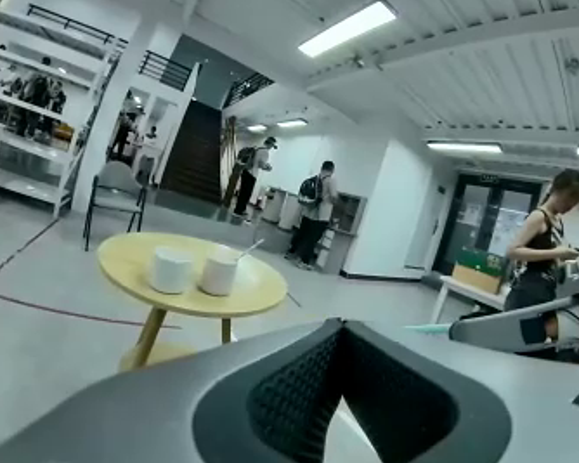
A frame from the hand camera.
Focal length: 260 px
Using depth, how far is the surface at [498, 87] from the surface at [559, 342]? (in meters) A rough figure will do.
roughly 3.40 meters
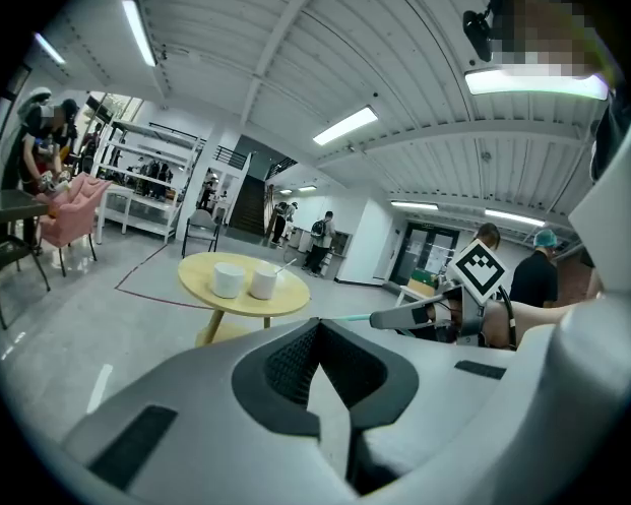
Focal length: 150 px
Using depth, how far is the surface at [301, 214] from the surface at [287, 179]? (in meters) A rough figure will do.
roughly 1.49 meters
